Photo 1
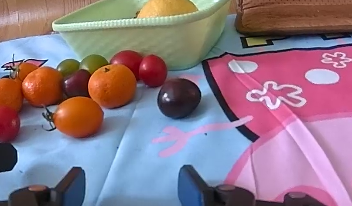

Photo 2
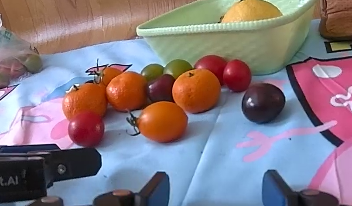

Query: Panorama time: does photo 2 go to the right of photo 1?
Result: No
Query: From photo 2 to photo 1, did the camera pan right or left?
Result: Right
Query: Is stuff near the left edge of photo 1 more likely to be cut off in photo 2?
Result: No
